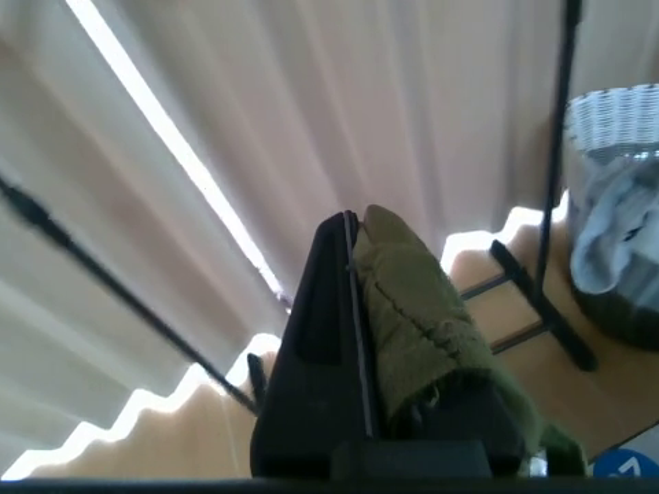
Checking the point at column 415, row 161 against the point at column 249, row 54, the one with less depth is the point at column 249, row 54.
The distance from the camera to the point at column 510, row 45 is 82.5 cm.
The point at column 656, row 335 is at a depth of 92.3 cm.
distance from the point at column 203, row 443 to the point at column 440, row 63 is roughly 104.6 cm
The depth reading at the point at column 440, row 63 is 81.0 cm.
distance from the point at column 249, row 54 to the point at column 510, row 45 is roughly 49.1 cm
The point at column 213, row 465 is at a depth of 110.4 cm.
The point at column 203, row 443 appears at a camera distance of 114.5 cm.
